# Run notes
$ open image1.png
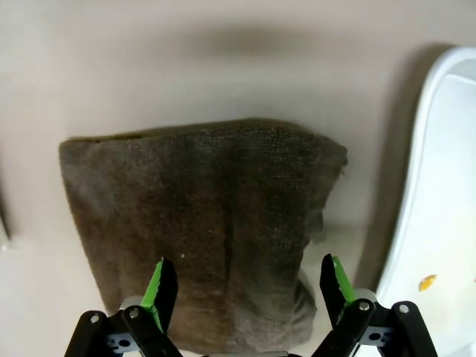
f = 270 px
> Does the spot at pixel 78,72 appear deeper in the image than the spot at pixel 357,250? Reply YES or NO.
NO
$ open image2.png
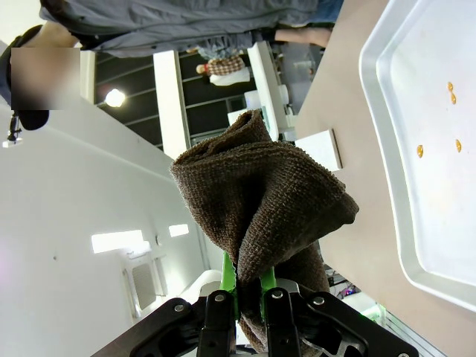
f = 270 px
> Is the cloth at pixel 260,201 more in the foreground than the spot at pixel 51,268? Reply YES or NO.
YES
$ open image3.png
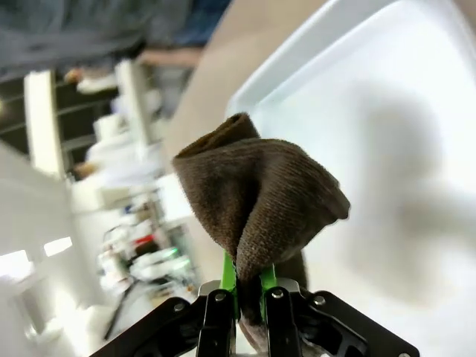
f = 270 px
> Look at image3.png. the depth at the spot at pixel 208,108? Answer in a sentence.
It's 0.478 m away.
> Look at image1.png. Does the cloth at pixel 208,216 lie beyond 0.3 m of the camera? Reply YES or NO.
NO
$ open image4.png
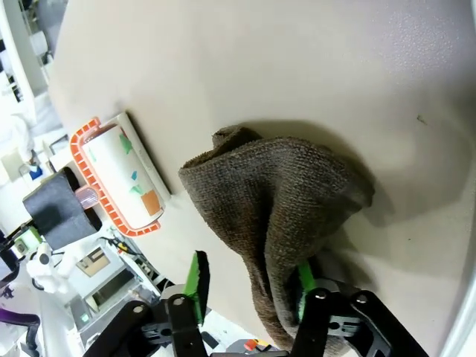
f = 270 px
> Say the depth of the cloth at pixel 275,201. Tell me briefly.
0.113 m.
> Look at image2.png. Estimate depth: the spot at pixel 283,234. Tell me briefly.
0.113 m, roughly.
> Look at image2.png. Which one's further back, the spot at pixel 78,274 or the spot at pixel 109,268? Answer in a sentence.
The spot at pixel 109,268 is the more distant one.
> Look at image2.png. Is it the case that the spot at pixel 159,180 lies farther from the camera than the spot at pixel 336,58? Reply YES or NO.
YES
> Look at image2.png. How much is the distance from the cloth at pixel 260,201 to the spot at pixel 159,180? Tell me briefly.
Close to 4.419 m.
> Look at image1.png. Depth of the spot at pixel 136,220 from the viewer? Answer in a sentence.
It's roughly 0.145 m from the lens.
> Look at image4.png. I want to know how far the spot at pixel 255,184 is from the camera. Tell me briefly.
Estimated at 0.117 m.
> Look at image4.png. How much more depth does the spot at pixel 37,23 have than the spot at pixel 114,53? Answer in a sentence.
My estimate is 2.364 m.
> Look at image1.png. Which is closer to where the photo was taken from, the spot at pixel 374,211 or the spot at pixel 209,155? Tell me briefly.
The spot at pixel 209,155, by the look of it.
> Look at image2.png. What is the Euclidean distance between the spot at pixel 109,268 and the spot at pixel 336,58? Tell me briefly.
2.603 m or so.
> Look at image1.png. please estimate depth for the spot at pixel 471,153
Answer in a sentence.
It's roughly 0.133 m from the lens.
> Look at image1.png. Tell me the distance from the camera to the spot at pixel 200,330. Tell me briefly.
0.167 m or so.
